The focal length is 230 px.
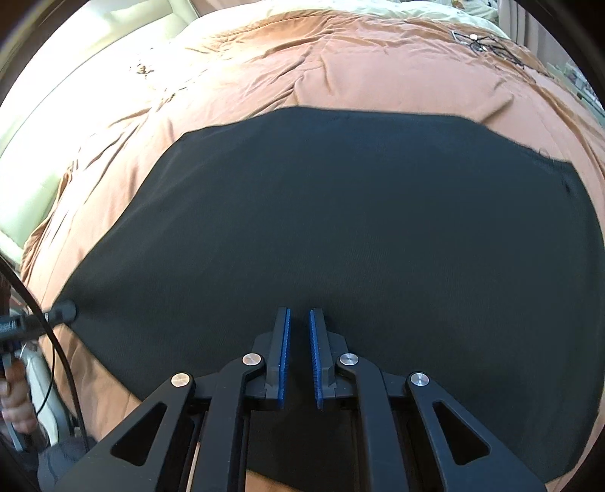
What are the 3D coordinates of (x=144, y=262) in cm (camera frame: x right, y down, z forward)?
(-13.4, 0.6, 17.0)

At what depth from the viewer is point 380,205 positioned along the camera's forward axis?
0.15m

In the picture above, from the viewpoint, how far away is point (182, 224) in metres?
0.18

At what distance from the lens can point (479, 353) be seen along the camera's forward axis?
93 millimetres

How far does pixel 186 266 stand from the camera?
0.522ft

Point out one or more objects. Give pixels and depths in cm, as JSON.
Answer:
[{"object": "garment", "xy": [340, 212], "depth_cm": 15.1}]

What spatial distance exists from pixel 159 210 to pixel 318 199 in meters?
0.15

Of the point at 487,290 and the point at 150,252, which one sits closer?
the point at 487,290

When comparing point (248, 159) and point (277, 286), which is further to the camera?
point (248, 159)

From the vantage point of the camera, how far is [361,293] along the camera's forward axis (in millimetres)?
126

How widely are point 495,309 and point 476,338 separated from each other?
0.02m

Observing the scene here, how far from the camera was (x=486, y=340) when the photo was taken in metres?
0.09

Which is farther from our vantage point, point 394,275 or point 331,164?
point 331,164

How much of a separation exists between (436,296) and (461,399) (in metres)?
0.06

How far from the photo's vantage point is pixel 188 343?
5.28 inches

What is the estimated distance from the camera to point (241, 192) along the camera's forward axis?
18.0 centimetres

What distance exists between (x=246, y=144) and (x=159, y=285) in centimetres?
15.4

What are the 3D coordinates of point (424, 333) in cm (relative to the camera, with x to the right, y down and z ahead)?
(6.6, 4.2, 10.8)
